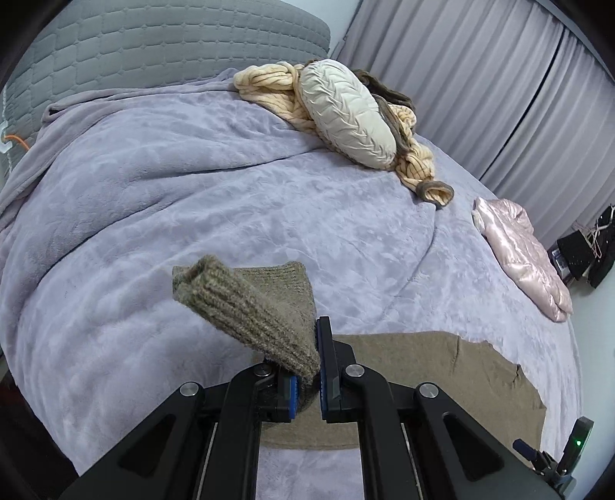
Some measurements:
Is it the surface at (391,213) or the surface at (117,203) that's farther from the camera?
the surface at (391,213)
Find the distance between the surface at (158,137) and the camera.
307 mm
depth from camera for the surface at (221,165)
391 mm
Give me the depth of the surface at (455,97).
1107 mm
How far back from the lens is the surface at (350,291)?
325 mm
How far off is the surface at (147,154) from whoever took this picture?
268 mm
